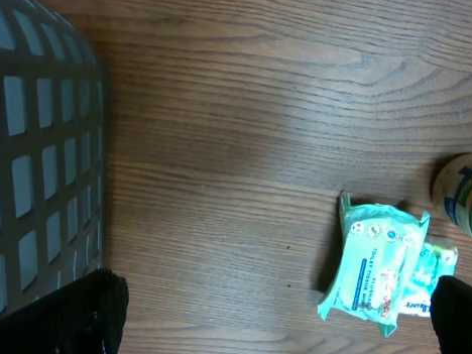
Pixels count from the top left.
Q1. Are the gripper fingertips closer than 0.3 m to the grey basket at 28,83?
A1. Yes.

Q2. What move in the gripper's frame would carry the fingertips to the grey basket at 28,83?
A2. 0.105 m to the left, 0.046 m up, 0.071 m forward.

